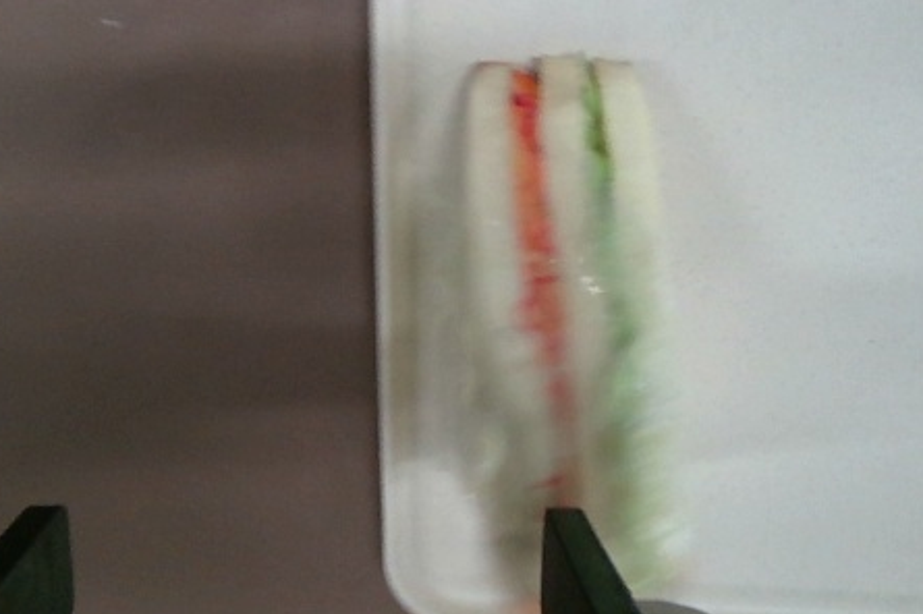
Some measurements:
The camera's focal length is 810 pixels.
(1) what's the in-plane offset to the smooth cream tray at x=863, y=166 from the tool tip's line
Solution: 16.5 centimeters right; 6.6 centimeters up
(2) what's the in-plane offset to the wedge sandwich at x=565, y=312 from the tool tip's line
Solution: 6.1 centimeters right; 3.2 centimeters up
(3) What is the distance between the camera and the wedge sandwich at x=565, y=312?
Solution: About 20.3 centimeters
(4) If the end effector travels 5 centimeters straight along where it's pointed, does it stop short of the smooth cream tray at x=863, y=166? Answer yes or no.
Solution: Yes
